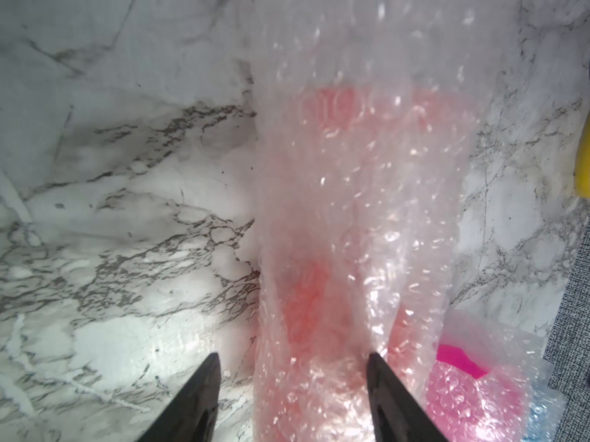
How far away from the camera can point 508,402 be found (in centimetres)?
18.5

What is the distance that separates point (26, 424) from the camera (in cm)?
10.7

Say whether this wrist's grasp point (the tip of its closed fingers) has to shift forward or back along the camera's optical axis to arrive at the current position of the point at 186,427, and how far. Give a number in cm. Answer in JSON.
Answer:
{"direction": "back", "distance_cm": 3.1}

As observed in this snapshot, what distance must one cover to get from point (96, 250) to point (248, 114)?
0.298 feet

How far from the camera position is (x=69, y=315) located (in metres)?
0.106

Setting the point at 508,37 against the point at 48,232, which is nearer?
the point at 48,232

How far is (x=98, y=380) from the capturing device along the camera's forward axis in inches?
4.64

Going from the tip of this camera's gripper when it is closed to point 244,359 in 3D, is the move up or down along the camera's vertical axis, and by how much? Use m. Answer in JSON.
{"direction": "down", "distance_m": 0.032}

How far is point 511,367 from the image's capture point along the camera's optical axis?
198mm

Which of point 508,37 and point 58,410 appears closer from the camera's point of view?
point 58,410

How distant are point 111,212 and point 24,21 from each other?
65 mm

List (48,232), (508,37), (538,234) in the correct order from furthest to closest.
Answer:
(538,234) > (508,37) > (48,232)

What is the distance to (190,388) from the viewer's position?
0.072 meters

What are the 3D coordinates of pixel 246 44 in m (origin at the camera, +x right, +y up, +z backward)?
(-0.023, 0.077, -0.117)

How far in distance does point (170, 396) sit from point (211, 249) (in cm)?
8.5

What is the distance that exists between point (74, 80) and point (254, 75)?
7.2 centimetres

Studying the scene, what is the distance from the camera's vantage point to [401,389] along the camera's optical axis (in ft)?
0.245

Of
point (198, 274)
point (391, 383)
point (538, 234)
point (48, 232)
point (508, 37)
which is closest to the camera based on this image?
point (391, 383)

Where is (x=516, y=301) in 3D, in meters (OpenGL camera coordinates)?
(0.313, -0.107, -0.357)

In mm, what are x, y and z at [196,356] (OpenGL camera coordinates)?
(-57, -74, -140)

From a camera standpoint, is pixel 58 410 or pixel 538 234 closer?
pixel 58 410

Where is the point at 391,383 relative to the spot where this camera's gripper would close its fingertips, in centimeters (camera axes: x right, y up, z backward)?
(3.2, 0.5, 1.8)

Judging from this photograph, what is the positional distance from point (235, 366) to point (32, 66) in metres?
0.163

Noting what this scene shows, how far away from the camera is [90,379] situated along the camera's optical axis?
4.56 inches

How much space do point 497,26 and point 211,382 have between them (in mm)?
291

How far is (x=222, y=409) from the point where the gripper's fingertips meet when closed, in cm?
10.0

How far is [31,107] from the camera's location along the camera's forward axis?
0.087 meters
